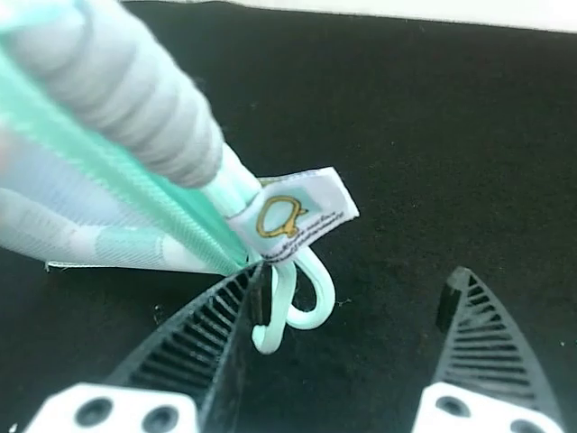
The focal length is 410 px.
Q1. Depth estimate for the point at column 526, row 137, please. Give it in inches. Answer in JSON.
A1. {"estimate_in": 10.0}

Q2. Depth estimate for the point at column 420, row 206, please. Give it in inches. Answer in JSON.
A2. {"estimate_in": 9.0}

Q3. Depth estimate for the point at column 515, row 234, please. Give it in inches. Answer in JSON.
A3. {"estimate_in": 8.3}

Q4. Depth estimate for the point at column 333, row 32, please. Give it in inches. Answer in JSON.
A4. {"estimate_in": 14.3}

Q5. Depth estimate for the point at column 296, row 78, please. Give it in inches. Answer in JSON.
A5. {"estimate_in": 12.9}

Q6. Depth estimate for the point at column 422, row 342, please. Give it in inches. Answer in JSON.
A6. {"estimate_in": 7.1}

